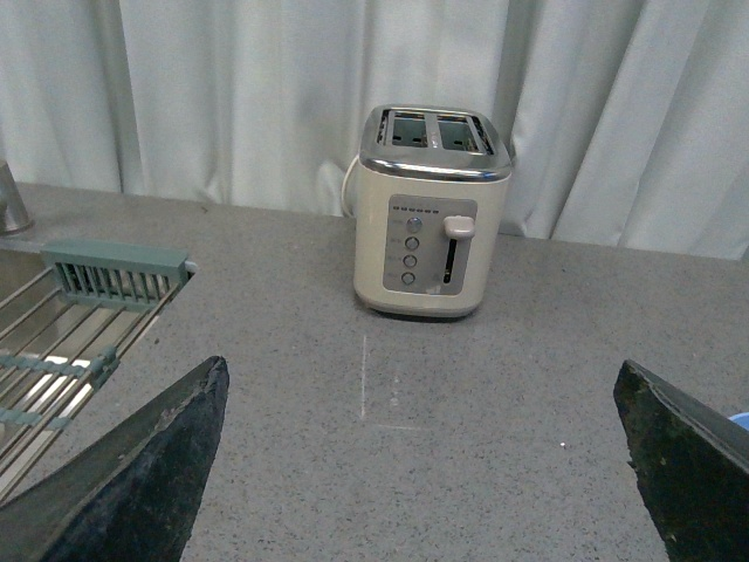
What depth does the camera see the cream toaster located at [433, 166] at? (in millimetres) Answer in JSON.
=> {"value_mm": 430}
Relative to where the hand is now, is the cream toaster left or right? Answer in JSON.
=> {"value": "right"}
